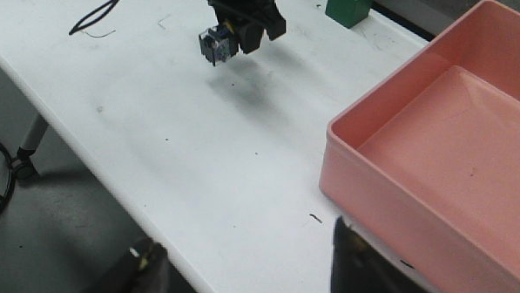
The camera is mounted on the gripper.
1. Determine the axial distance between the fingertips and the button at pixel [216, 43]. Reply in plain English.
For the fingertips to be even with the button at pixel [216, 43], the arm must advance 40.5 cm.
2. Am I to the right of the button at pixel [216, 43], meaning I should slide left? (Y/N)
Y
